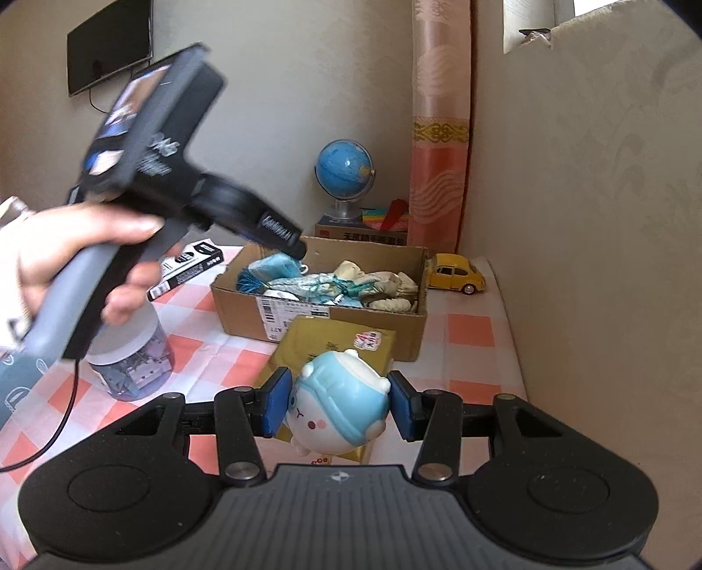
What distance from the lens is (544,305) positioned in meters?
0.283

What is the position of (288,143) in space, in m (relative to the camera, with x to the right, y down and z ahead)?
(-0.210, -0.637, 1.199)

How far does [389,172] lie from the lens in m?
1.191

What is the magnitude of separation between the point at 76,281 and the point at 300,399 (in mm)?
135

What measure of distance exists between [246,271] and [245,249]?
0.033 m

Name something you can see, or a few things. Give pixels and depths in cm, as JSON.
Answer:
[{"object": "blue-capped round plush", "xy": [340, 406], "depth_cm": 11.6}, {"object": "bench", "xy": [476, 327], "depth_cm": 37.3}]

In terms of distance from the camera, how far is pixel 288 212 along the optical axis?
137.3 centimetres

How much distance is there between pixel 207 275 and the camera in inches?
19.52

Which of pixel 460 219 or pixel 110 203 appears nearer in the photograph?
pixel 110 203

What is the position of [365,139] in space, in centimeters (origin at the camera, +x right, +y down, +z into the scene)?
(9.5, -61.6, 113.5)

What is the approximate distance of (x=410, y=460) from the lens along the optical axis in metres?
0.240

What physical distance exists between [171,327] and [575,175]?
48.6 centimetres

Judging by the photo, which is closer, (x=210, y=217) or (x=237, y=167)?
(x=210, y=217)

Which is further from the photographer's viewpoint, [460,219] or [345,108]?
[345,108]

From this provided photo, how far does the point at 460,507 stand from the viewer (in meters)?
0.047

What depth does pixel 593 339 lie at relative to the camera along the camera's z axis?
18.5cm

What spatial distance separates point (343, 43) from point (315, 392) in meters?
1.270

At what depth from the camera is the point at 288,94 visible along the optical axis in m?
1.080
